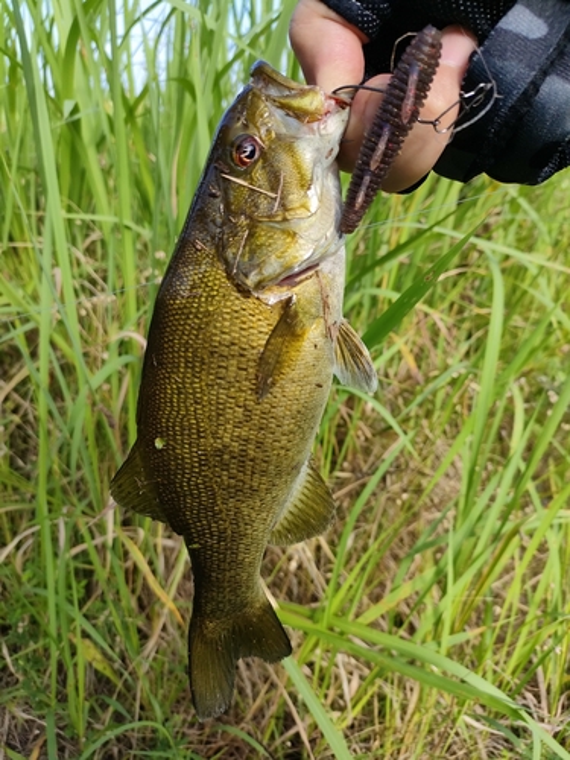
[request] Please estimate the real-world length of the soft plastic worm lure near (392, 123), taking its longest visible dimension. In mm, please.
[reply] It measures roughly 85 millimeters.
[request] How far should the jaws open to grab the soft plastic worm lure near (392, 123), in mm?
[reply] I'd put it at 14 millimeters.
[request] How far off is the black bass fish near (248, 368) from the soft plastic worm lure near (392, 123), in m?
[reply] About 0.134 meters, straight-line.
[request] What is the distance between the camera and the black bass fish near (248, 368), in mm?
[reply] Estimated at 503 millimeters.
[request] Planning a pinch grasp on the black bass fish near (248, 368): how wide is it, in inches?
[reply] Close to 4.1 inches.
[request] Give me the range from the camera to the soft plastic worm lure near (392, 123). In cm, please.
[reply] I'd say 42.7 centimeters.
